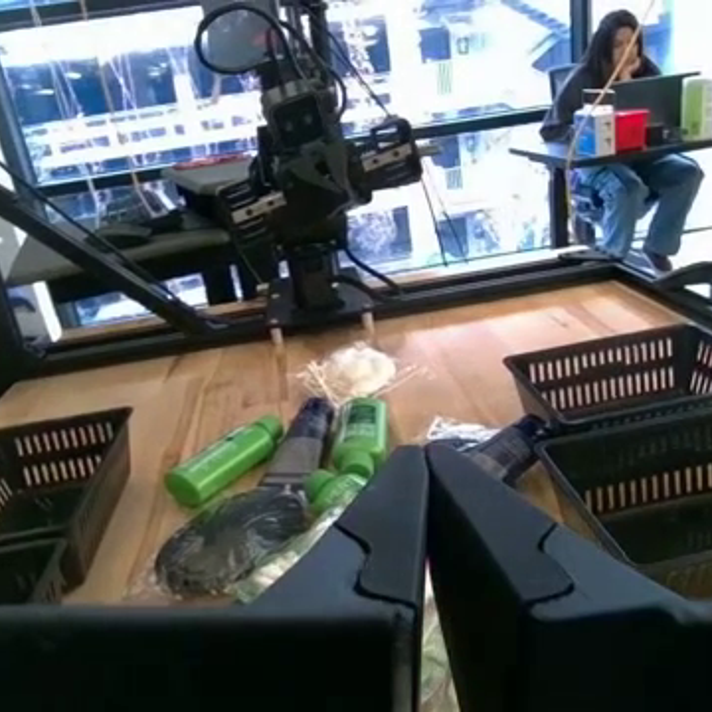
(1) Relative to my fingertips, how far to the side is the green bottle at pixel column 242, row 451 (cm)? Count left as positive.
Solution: +10.5
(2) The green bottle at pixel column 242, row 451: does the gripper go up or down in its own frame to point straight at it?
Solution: down
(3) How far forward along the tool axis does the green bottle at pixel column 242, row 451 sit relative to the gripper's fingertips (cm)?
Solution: 31.9
